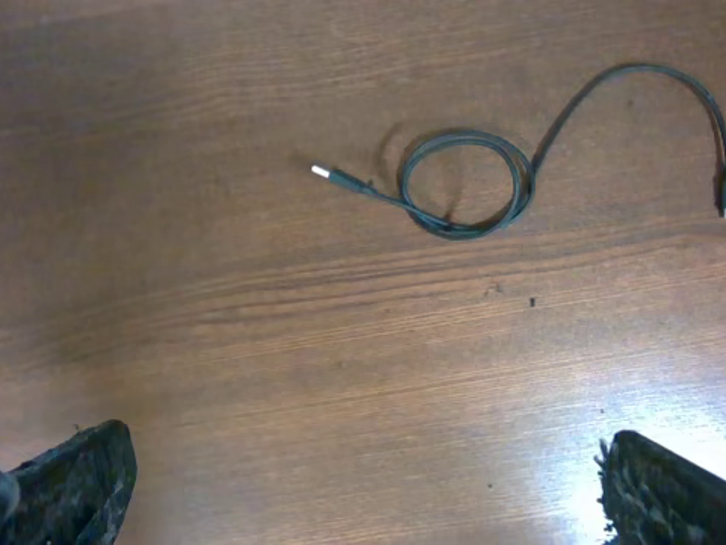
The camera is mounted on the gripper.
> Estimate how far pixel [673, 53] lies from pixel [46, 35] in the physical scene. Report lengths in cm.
50.7
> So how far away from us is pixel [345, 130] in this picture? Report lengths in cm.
38.6
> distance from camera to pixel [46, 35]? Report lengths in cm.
40.2
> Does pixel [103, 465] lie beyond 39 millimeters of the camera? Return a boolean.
true
